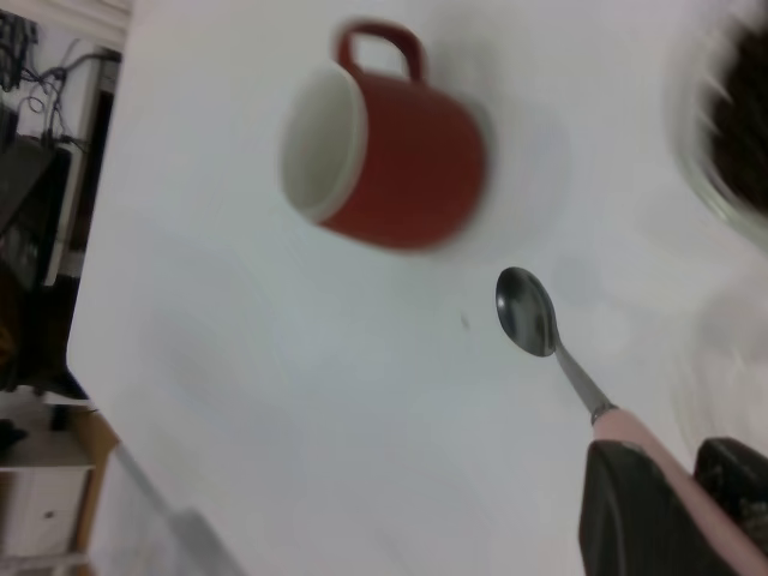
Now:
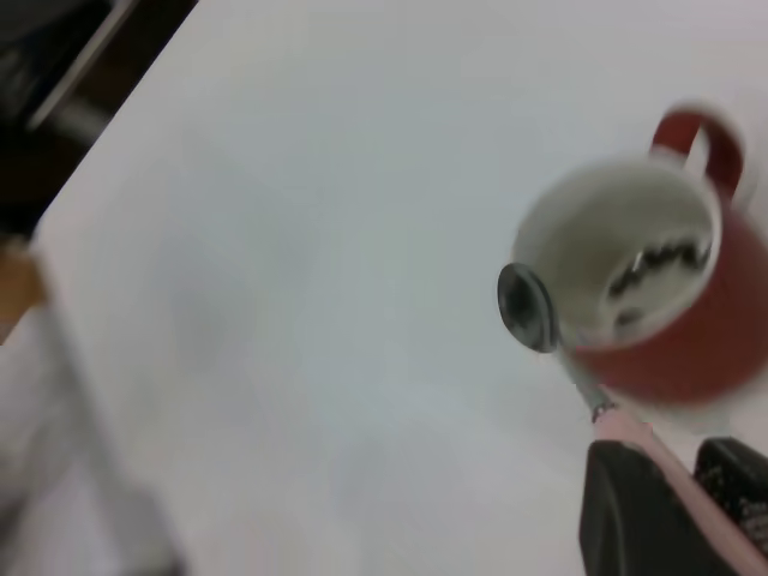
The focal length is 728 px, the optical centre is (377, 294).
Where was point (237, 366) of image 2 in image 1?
[218, 376]
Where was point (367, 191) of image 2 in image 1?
[255, 201]
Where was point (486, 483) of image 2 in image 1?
[381, 359]
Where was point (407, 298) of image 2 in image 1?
[300, 262]
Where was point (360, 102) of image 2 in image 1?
[231, 141]
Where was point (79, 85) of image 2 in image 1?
[71, 239]
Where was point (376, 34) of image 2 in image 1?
[225, 86]
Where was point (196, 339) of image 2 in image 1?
[188, 372]
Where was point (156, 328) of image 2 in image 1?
[162, 380]
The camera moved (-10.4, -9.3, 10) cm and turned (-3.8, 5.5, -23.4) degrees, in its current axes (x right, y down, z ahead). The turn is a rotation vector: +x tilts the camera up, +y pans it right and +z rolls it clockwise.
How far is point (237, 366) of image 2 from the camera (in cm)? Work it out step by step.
In image 1: (218, 376)
Lens distortion: small
Without the rotation = (218, 376) rotated by (3.8, -5.5, 23.4) degrees = (135, 244)
Shift in y = 244 - 366 = -122 px
Pixels from centre = 244 - 294 = -50 px
Depth = (focal length * move down - pixels from centre * move ahead) / shift = (728 * (-9.3) - (-50) * 10) / (-122) = (-6770.4 - (-500)) / (-122) = -6270.4 / (-122) = 51.4 cm
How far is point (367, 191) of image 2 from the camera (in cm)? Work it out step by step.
In image 1: (255, 201)
Lens distortion: small
Without the rotation = (255, 201) rotated by (3.8, -5.5, 23.4) degrees = (240, 94)
Shift in x = 240 - 367 = -127 px
Pixels from centre = 240 - 377 = -137 px
Depth = (focal length * move right - pixels from centre * move ahead) / shift = (728 * (-10.4) - (-137) * 10) / (-127) = (-7571.2 - (-1370)) / (-127) = -6201.2 / (-127) = 48.8 cm
